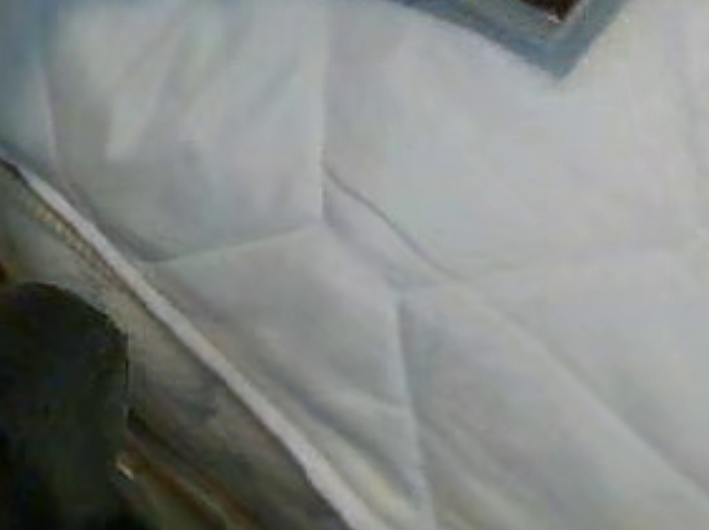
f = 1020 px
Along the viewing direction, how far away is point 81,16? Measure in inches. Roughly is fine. 15 in.
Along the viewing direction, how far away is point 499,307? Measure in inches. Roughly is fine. 11 in.
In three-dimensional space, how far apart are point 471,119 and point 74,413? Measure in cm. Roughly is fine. 23 cm.
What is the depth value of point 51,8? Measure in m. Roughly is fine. 0.39 m.
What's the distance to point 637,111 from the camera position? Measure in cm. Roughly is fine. 29 cm.
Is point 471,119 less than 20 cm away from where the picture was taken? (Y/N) N.
